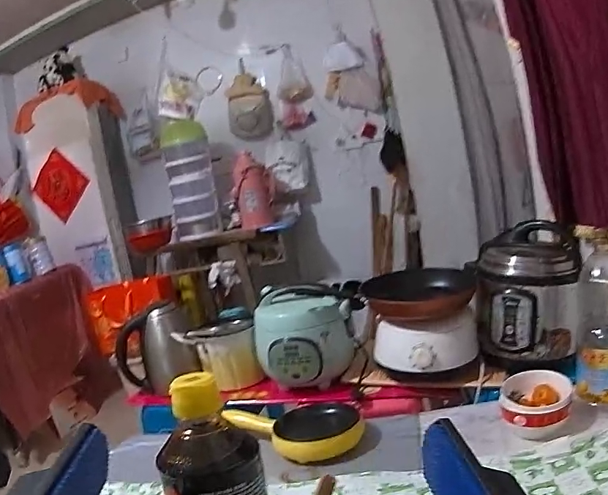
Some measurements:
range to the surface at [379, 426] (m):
0.72
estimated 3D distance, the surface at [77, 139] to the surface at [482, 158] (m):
2.11
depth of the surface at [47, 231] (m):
2.32
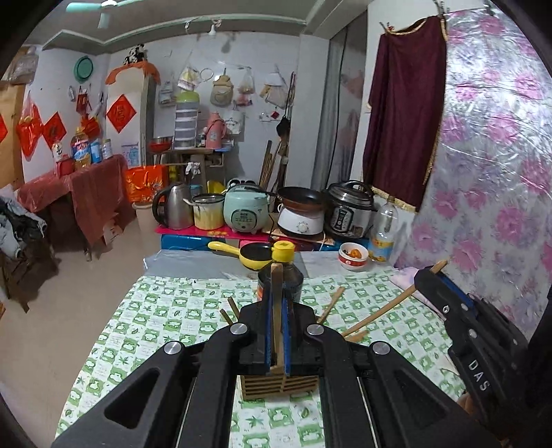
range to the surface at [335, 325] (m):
0.50
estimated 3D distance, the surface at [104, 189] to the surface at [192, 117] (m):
1.04
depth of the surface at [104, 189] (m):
1.28
